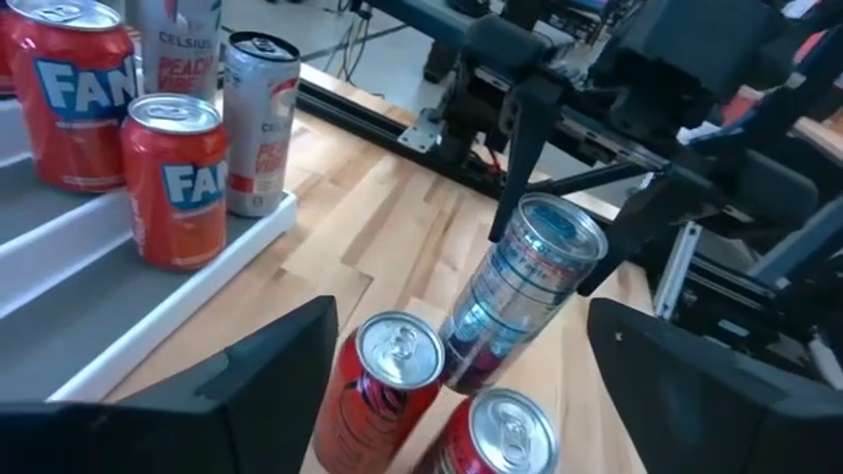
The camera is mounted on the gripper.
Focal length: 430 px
[request] Which sideways nudge to the red can @ 71,50 is the risky one with the lowest dark-topped can @ 551,248 nearby, right or left from the camera's view?
1. right
2. left
[reply] 1
[request] In a photo editor, should I drag the red can @ 71,50 right or left to bring it horizontally closer to the lowest dark-topped can @ 551,248?
1. right
2. left
[reply] 1
